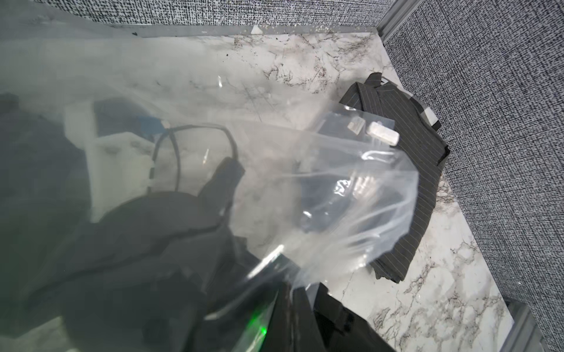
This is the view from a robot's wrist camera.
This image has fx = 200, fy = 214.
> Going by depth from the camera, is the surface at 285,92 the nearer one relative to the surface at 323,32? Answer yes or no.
yes
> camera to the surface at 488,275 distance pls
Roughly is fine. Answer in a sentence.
The distance from the camera to the surface at 488,275 is 0.44 meters.
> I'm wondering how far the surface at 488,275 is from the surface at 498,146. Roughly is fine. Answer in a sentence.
The direct distance between the surface at 498,146 and the surface at 488,275 works out to 0.27 meters.
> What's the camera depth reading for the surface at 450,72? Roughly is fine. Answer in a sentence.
Relative to the camera, the surface at 450,72 sits at a depth of 0.45 meters.
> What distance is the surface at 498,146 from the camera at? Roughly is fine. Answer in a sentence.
Looking through the camera, the surface at 498,146 is about 0.42 meters away.
